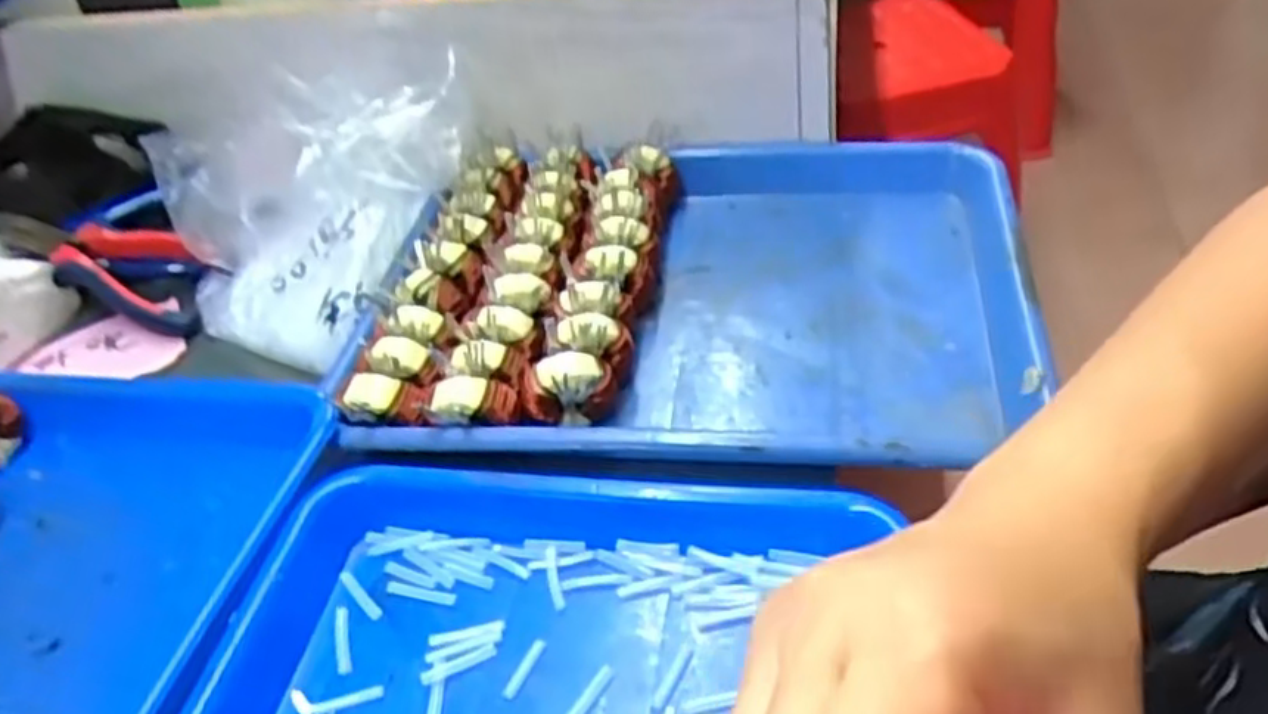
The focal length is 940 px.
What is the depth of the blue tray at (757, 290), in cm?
48.6
